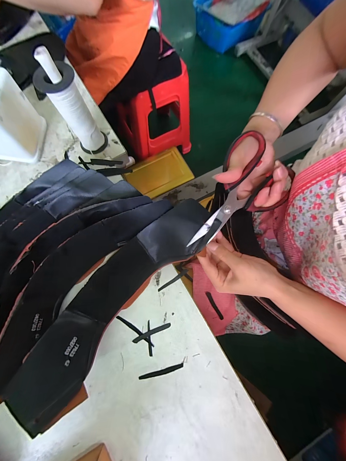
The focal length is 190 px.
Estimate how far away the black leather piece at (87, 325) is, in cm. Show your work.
Opposite edges: (198, 202), (13, 417)
Actual size ~ 41.3 cm
Size in the image = sqrt((198 - 13)**2 + (417 - 202)**2) = 284 px
Distance = focal length * actual size / size in the image = 190 * 41.3 / 284 = 27.6 cm
